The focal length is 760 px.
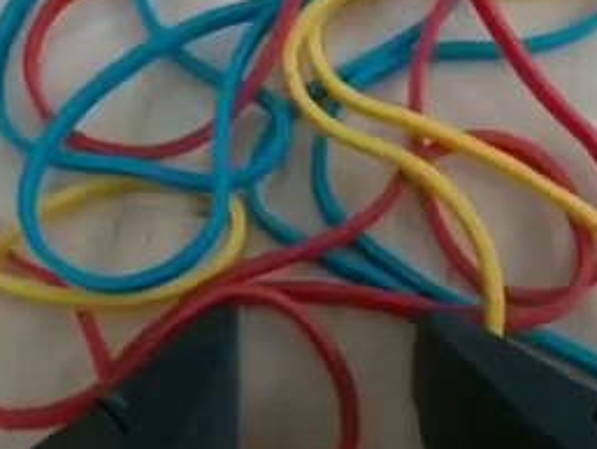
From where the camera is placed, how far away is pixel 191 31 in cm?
12.4

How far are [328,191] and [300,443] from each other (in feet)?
0.124

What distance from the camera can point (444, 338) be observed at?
0.096 m

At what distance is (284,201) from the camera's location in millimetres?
119

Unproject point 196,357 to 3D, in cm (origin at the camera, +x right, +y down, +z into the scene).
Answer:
(-1.2, 1.5, 8.5)

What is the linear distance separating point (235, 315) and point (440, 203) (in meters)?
0.038

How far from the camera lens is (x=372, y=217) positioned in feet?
0.382

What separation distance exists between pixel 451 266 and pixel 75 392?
59 mm

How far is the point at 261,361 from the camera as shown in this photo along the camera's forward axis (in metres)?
0.112

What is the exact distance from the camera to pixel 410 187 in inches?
4.74

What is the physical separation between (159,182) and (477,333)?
0.173ft

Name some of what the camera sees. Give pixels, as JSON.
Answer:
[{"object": "tangled rubber bands", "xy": [296, 108]}]

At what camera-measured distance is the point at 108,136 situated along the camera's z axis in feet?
0.397

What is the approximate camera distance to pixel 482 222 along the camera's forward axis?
0.391 feet

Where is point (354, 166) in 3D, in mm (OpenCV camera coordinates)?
(9, -9, 121)
